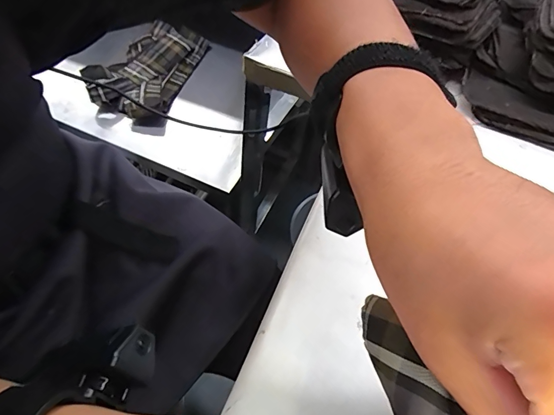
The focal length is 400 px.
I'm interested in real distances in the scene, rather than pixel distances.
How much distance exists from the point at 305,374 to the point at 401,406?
134mm

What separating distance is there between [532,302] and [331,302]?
0.23 metres

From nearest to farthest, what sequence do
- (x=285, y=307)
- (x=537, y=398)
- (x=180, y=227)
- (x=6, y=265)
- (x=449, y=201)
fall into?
(x=537, y=398) → (x=449, y=201) → (x=285, y=307) → (x=6, y=265) → (x=180, y=227)

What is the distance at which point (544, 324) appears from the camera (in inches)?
3.81

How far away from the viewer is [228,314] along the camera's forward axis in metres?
0.43

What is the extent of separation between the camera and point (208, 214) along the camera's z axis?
48.7 cm

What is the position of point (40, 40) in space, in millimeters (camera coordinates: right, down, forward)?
(-201, -142, 340)

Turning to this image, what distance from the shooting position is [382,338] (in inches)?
7.33

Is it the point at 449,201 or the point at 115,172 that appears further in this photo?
the point at 115,172

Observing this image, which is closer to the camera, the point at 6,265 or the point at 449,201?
the point at 449,201

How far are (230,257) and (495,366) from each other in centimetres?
34.9

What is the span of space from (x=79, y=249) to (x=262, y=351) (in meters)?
0.24

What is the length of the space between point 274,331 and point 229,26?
869 millimetres

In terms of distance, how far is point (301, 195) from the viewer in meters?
1.35

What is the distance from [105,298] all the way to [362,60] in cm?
36.2

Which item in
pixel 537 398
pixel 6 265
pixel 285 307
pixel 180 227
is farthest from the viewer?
pixel 180 227

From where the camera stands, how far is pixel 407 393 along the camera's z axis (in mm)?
164

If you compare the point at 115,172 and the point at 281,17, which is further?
the point at 115,172

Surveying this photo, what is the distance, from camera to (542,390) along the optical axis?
10.1cm

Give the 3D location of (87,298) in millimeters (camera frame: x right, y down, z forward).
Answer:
(-199, 96, 420)

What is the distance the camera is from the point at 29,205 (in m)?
0.38

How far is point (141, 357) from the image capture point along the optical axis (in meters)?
0.23

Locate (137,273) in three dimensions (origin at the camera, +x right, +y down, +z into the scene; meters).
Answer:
(-0.154, 0.073, 0.441)
